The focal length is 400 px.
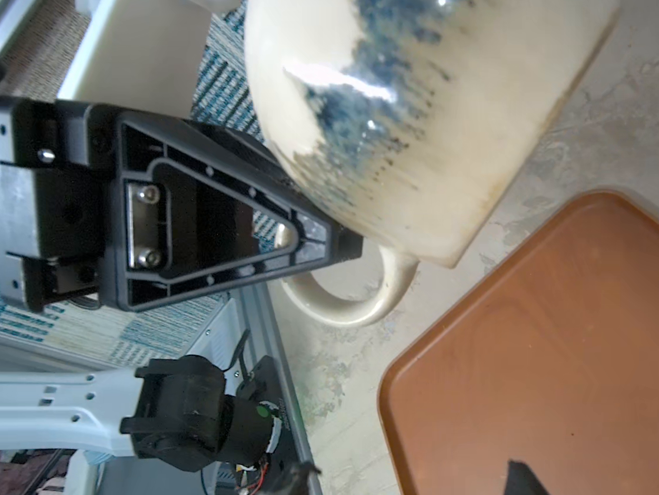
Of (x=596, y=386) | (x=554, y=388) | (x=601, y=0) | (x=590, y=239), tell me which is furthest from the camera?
(x=590, y=239)

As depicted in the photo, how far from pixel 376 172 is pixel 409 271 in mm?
50

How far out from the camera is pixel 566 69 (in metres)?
0.076

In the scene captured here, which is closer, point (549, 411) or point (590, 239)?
point (549, 411)

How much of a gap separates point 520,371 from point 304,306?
0.209 metres

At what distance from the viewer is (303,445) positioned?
0.430 m

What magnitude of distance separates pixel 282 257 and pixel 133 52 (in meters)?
0.095

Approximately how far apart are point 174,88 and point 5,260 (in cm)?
8.5

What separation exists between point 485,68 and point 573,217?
0.276 meters

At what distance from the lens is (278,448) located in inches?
17.65

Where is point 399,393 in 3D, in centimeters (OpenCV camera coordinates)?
(6.7, 12.7, 36.0)

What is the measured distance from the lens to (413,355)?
362mm

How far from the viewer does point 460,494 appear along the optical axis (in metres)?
0.276

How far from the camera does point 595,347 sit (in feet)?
0.801

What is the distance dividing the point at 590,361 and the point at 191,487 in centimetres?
51.9

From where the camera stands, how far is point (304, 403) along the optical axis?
0.463m

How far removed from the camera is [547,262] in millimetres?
299

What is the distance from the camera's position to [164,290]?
16.0cm

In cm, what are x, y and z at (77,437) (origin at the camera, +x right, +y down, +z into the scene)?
(-20.5, 15.1, 37.8)

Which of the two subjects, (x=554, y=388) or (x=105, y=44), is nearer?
(x=105, y=44)

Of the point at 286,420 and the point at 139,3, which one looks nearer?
the point at 139,3

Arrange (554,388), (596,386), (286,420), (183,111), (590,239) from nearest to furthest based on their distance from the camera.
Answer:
1. (183,111)
2. (596,386)
3. (554,388)
4. (590,239)
5. (286,420)

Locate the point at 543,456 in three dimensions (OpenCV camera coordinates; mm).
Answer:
(144, 132, 241)
